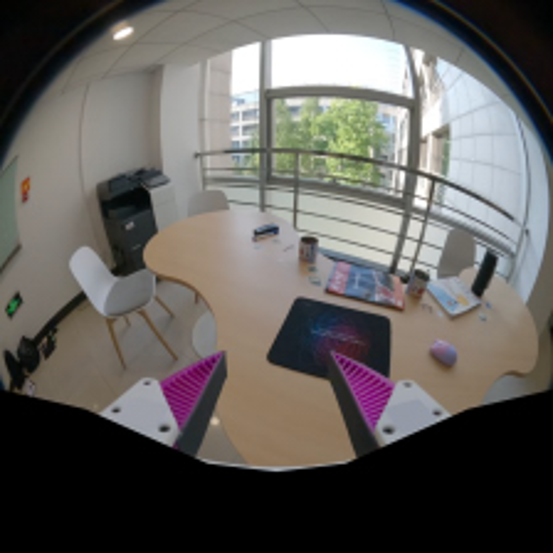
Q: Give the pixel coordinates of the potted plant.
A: I don't see the potted plant anywhere in the frame.
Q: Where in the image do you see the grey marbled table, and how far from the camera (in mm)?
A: No grey marbled table in view, so I can't say.
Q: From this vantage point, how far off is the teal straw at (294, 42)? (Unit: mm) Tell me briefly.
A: I don't see any teal straw in this image.
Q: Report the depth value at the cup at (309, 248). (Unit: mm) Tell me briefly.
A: It's roughly 803 millimeters from the lens.
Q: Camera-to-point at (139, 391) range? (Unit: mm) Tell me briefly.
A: Somewhere near 81 millimeters.
